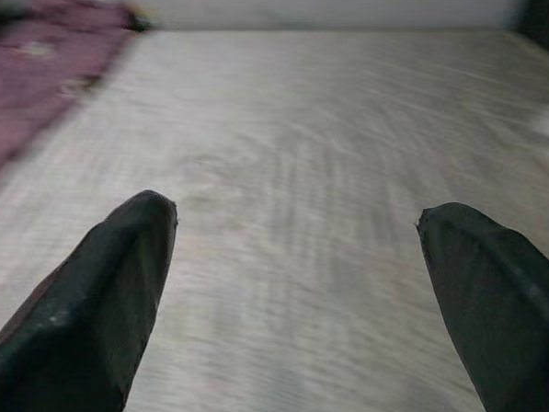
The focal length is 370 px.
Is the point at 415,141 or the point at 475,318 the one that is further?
the point at 415,141

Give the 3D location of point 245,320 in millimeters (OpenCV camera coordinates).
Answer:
(-37, 142, 467)

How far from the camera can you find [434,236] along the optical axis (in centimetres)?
9.7

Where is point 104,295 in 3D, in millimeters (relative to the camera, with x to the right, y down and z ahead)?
(-28, 15, 61)

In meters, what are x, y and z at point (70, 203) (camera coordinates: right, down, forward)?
(-0.350, -0.004, 0.635)

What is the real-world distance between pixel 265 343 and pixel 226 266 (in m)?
0.128

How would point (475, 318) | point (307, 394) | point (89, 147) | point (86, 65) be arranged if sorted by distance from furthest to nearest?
point (86, 65), point (89, 147), point (307, 394), point (475, 318)

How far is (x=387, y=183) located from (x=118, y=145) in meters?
0.540

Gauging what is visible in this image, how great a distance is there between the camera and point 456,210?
0.308ft

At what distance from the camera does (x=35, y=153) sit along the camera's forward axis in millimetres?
755

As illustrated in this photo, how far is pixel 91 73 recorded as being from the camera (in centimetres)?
98.6

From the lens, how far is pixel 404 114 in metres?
0.858

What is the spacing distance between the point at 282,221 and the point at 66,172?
1.411ft

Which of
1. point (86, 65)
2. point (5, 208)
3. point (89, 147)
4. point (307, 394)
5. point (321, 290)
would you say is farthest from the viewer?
point (86, 65)

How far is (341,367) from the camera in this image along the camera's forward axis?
0.424 meters

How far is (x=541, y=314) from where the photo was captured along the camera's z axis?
62 mm

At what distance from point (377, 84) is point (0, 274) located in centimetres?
90.0

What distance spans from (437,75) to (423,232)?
3.479 ft

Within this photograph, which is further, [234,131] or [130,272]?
[234,131]

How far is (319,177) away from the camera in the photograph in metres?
0.680

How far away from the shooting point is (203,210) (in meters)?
0.618

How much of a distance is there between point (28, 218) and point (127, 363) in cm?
65.6

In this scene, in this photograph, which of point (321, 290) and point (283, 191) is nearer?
point (321, 290)
